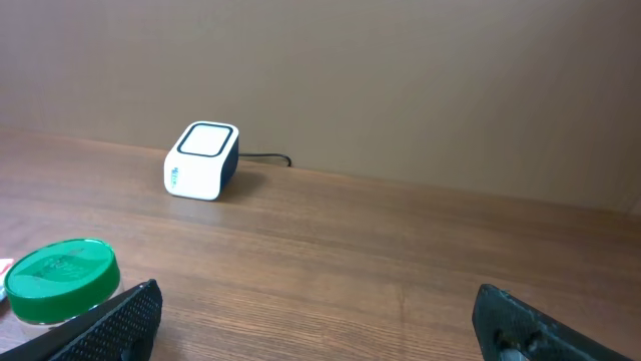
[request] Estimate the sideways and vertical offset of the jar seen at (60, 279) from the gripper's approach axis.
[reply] 178 mm left; 84 mm down
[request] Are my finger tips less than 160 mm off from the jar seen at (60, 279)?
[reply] No
